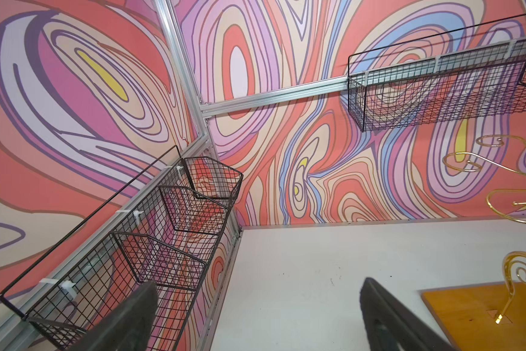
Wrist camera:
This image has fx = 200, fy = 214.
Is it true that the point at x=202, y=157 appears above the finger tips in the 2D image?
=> yes
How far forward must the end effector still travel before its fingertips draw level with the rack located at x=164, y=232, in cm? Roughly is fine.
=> 30 centimeters
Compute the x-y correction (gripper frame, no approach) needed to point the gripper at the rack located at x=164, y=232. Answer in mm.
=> 204 millimeters left, then 227 millimeters down
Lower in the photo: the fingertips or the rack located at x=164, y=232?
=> the fingertips
